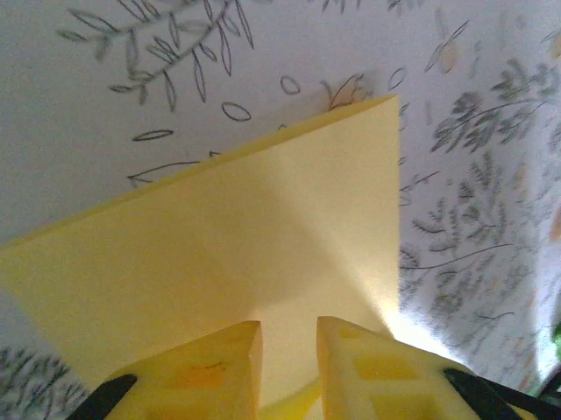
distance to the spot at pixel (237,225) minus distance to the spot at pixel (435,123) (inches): -1.4
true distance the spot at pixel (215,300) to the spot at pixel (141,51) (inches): 2.3
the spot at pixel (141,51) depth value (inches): 2.4
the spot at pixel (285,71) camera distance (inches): 3.2
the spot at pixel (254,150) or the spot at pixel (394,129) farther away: spot at pixel (394,129)
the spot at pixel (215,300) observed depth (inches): 3.5
